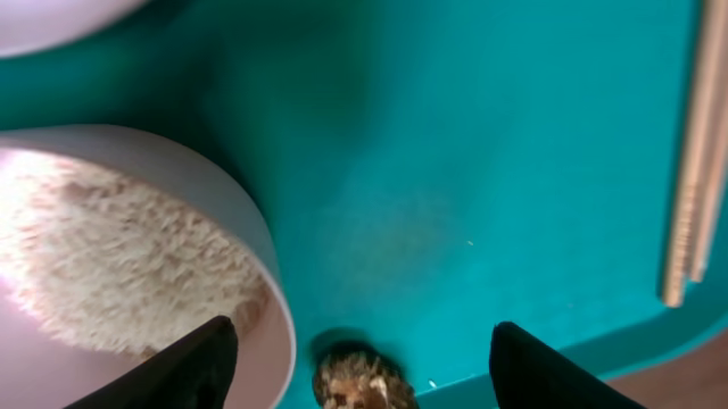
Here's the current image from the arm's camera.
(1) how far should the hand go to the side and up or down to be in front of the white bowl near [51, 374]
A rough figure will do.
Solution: Adjust 114 mm left and 43 mm down.
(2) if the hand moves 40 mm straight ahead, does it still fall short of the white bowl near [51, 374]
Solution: no
